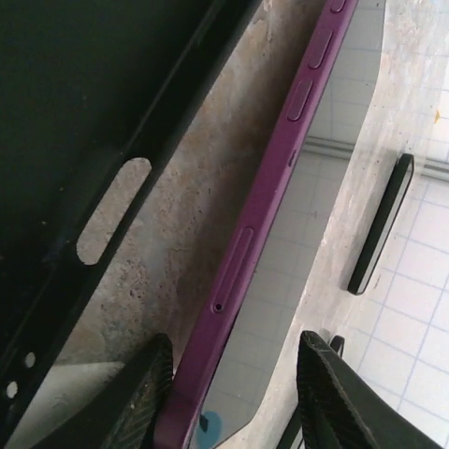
Q1. Checking alignment with the purple phone near x=178, y=418: does the arm go left or right?
A1. left

